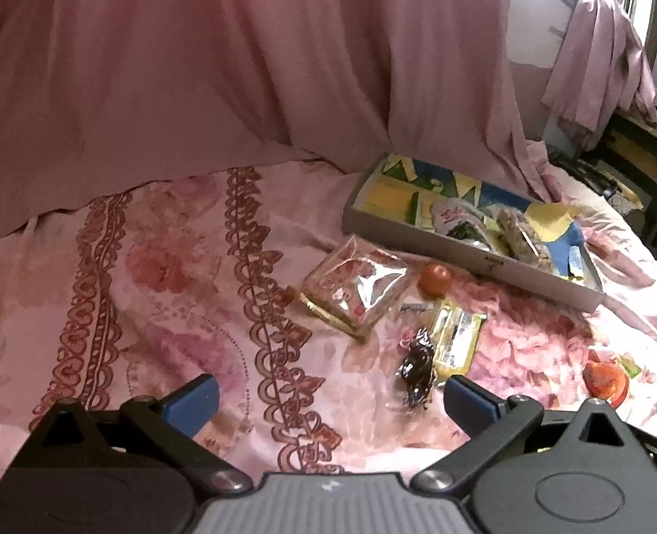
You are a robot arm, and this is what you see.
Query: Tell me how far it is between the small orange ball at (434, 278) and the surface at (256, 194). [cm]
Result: 24.9 cm.
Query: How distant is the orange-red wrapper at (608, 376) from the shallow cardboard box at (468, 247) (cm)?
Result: 21.8 cm.
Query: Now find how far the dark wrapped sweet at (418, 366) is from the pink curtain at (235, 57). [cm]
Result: 52.7 cm.
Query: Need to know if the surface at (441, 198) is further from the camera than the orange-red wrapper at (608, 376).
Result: Yes.
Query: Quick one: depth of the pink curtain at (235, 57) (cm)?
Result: 49.1 cm.
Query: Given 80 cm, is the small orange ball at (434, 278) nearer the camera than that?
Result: Yes.
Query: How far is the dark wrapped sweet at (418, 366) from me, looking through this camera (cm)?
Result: 27.6 cm.
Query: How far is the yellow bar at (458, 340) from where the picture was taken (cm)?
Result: 31.3 cm.
